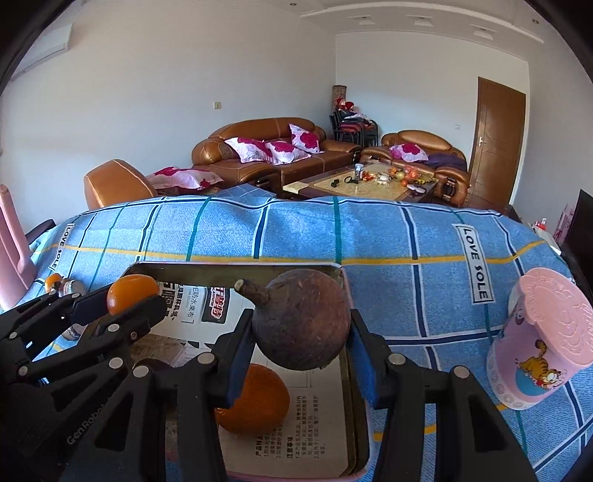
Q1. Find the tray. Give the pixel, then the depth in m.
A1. (x=324, y=420), 0.119 m

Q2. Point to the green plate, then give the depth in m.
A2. not in this picture

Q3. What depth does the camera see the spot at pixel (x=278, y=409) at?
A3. 0.104 m

